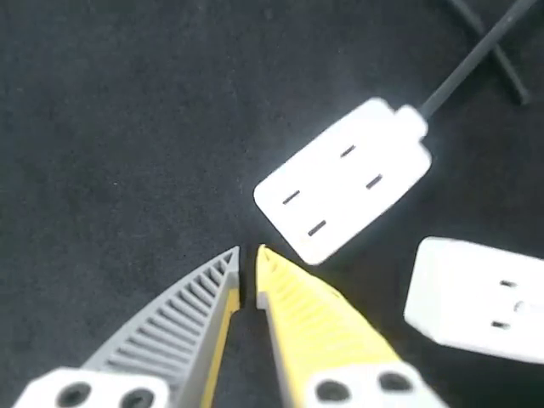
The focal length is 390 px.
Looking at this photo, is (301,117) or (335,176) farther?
(301,117)

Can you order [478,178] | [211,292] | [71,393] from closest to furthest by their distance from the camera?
[71,393], [211,292], [478,178]

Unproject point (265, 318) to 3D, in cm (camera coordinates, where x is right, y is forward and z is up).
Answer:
(0.1, 13.5, -4.2)

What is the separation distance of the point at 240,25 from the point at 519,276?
11.8 centimetres

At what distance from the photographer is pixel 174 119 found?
0.445 feet

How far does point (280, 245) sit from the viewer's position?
0.441 feet

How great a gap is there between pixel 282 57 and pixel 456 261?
0.282 feet

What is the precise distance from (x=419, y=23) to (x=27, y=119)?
0.141 meters

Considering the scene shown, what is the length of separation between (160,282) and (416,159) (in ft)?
0.306

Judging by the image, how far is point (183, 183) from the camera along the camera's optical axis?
0.136 m

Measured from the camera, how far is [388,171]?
0.368ft

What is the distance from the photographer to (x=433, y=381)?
133mm

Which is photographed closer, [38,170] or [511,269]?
[511,269]

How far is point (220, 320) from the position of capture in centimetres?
10.1

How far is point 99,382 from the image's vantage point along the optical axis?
69mm

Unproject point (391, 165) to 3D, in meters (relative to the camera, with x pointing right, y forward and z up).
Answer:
(0.037, 0.112, 0.010)

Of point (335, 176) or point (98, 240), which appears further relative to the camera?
point (98, 240)

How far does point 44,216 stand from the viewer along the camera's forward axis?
0.450 ft

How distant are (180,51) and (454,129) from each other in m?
0.098

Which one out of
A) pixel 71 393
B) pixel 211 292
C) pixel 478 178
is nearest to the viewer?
pixel 71 393

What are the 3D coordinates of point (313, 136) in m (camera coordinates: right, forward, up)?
(0.017, 0.134, 0.022)

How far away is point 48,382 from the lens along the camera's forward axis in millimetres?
69

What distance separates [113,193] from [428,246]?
0.107 meters
